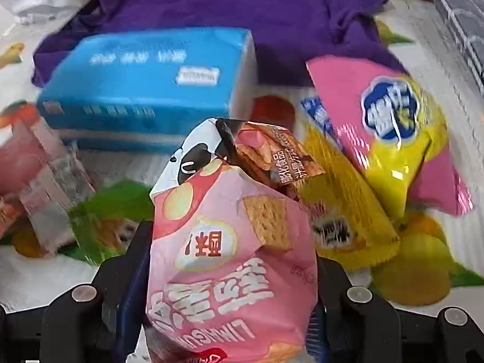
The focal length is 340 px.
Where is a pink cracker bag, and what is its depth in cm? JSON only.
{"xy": [225, 275], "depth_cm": 7.3}
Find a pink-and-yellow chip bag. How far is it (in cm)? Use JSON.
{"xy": [395, 123], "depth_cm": 16.0}
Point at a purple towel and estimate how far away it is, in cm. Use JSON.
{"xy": [242, 8], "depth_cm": 37.7}
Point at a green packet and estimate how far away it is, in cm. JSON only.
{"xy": [106, 215], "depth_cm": 14.7}
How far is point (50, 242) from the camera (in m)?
0.199
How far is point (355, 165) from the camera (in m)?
0.170
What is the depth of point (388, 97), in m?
0.164
